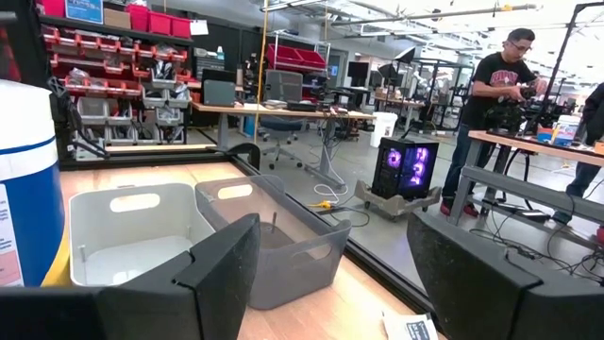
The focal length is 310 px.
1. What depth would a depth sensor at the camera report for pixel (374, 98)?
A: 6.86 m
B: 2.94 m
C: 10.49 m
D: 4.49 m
D: 4.49 m
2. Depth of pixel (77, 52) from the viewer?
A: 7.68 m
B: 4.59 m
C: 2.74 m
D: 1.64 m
D: 1.64 m
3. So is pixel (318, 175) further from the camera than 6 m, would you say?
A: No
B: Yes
A: No
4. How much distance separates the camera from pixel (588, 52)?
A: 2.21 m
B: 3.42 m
B: 3.42 m
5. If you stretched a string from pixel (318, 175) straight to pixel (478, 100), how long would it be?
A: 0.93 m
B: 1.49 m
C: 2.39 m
B: 1.49 m
